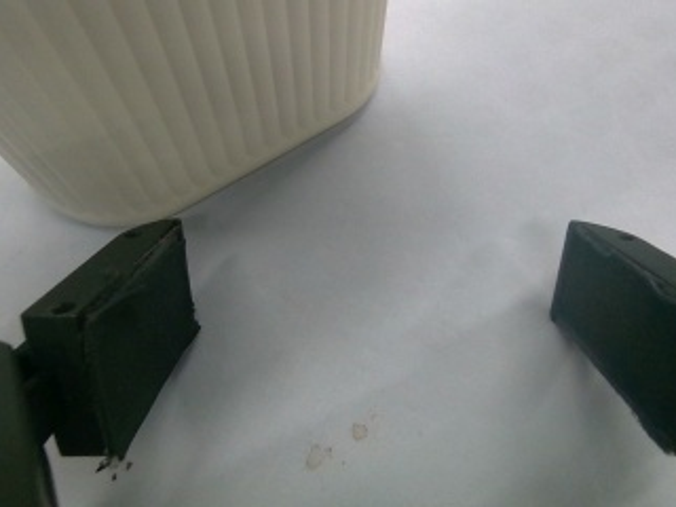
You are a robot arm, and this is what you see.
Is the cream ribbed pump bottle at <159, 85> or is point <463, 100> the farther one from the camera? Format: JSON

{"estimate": "point <463, 100>"}

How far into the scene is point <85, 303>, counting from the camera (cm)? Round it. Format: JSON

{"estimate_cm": 6}

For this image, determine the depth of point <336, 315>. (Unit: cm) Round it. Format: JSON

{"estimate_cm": 10}

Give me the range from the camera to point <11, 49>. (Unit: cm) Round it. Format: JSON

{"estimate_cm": 7}

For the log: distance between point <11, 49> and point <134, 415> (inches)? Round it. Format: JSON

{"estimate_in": 2}

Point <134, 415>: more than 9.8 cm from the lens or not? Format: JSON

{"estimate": false}

